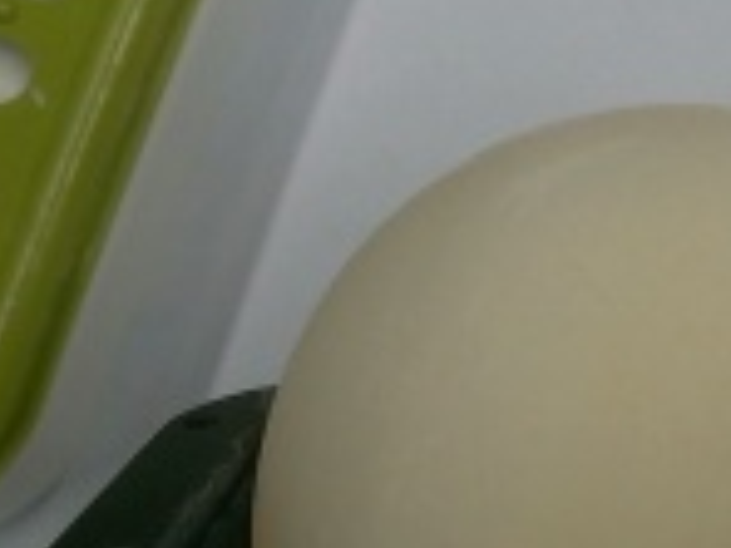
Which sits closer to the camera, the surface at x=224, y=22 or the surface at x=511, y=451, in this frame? the surface at x=511, y=451
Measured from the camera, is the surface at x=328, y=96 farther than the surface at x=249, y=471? yep
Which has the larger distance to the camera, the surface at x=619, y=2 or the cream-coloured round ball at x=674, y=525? the surface at x=619, y=2
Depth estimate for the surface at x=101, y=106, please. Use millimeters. about 138 mm
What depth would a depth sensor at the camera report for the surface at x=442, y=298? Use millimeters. about 76 mm
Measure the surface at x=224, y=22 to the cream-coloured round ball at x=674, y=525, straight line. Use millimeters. about 132 mm
